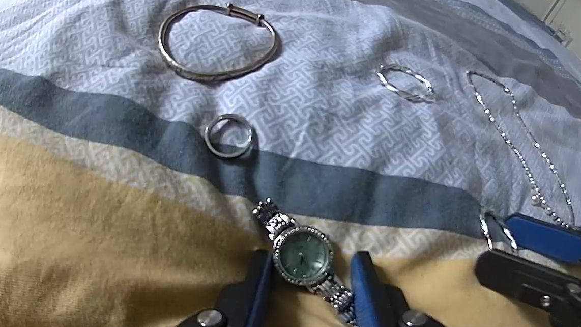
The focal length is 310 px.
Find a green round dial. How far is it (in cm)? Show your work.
Location: (303, 262)
Opposite edges: (304, 230), (304, 281)
Span in pixels = 281 - 230 = 51 px
True span ≈ 1.8 cm
Depth = focal length · true span / span in pixels = 310 · 1.8 / 51 = 10.9 cm
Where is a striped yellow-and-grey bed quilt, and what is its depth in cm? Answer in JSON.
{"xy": [63, 192], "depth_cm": 7.6}
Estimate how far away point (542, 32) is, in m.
0.68
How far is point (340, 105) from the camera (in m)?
0.15
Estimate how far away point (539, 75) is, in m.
0.33
